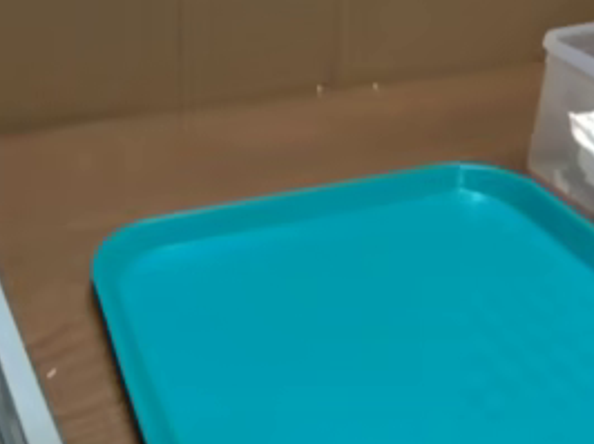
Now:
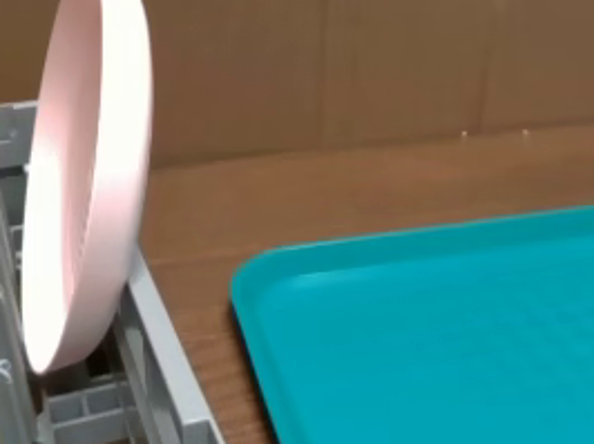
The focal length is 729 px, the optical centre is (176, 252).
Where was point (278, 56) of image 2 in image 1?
[134, 17]
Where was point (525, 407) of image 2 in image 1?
[367, 370]
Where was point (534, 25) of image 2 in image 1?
out of view
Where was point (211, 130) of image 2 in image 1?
[70, 93]
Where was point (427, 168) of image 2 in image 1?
[284, 127]
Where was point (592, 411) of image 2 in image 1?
[424, 370]
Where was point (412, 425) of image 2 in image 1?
[265, 396]
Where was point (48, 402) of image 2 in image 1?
out of view
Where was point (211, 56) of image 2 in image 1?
[65, 18]
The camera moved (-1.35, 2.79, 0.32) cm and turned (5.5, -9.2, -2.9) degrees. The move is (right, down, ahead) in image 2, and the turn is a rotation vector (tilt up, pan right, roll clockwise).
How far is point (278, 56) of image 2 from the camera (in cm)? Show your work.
In image 1: (134, 17)
Lens distortion: small
Corrected for the turn = (134, 17) rotated by (-5.5, 9.2, 2.9) degrees = (261, 92)
Shift in y = 92 - 56 = 36 px
Pixels from centre = 92 - 252 = -160 px
Depth = (focal length · move down - pixels from centre · move ahead) / shift = (729 · 2.79 - (-160) · 0.32) / 36 = (2033.91 - (-51.2)) / 36 = 2085.11 / 36 = 57.9 cm
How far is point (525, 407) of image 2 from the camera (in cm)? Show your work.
In image 1: (367, 370)
Lens distortion: small
Corrected for the turn = (367, 370) rotated by (-5.5, 9.2, 2.9) degrees = (496, 466)
Shift in y = 466 - 407 = 59 px
Pixels from centre = 466 - 252 = 214 px
Depth = (focal length · move down - pixels from centre · move ahead) / shift = (729 · 2.79 - 214 · 0.32) / 59 = (2033.91 - 68.48) / 59 = 1965.43 / 59 = 33.3 cm
